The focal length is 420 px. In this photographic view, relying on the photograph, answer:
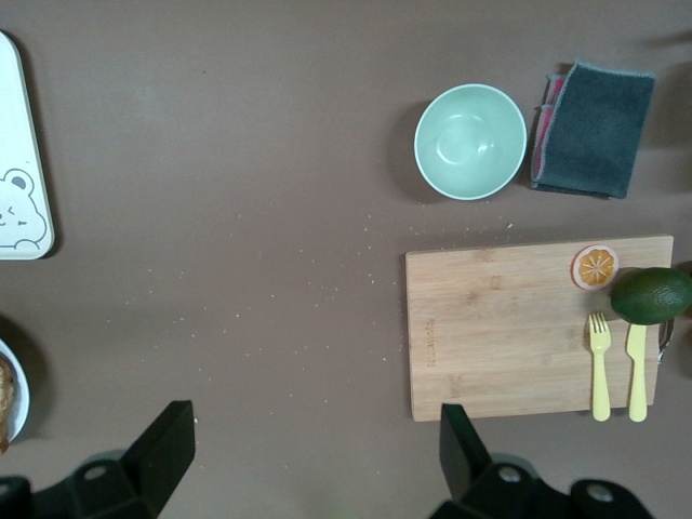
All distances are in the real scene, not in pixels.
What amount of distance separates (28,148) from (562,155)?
2.064 feet

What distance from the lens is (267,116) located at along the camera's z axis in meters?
0.490

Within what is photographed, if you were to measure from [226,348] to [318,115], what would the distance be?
0.325 m

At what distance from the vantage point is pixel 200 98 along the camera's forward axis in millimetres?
485

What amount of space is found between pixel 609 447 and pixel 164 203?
69.7 centimetres

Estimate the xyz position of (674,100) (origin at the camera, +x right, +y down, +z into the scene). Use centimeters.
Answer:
(37.9, -18.8, 48.2)

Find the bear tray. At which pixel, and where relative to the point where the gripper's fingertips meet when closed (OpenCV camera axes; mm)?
[16,162], offset (-390, -179, 337)

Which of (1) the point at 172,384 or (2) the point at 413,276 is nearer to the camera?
(2) the point at 413,276

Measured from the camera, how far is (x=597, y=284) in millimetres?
519

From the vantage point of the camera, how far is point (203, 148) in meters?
0.499

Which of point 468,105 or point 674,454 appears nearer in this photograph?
point 468,105

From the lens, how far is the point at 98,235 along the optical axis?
1.726ft

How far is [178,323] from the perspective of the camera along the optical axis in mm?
555

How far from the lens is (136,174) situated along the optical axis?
507 millimetres

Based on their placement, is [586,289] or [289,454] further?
[289,454]

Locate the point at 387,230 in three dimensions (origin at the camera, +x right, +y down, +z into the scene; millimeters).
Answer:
(48, -38, 522)

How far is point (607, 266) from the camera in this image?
1.687ft

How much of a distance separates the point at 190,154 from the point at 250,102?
9.5 cm
